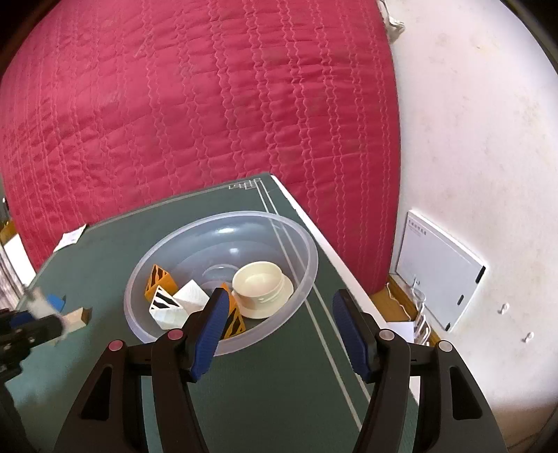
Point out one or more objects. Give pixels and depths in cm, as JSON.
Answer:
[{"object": "red quilted cloth", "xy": [209, 104], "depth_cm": 47.4}, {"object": "white panel", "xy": [439, 275], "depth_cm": 61.6}, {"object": "bowl", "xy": [307, 244], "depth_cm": 23.2}, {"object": "cream cup", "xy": [259, 282], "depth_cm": 20.5}, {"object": "white block", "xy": [191, 294], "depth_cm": 19.3}, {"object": "black-striped white triangle", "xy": [165, 307], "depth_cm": 17.6}]

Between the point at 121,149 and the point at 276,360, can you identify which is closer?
the point at 276,360

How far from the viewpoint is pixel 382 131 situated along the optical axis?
0.612 meters

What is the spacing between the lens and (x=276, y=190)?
1.535 feet

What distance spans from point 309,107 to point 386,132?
29.4 cm

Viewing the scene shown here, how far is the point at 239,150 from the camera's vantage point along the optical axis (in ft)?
1.838

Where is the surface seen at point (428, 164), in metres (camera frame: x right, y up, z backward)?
(0.504, 0.242, -0.573)

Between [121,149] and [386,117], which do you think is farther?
[386,117]

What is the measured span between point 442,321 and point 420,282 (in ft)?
0.639

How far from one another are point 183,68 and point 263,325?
2.060 feet

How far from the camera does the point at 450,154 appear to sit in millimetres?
465

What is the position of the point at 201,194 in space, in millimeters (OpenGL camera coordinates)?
(-205, 109, -528)

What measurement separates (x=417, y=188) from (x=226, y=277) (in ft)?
2.434

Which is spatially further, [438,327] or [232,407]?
[438,327]

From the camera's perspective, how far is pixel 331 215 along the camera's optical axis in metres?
0.712

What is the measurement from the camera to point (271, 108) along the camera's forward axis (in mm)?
518

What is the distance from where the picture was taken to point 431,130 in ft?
1.657

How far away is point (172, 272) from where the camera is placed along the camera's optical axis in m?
0.268
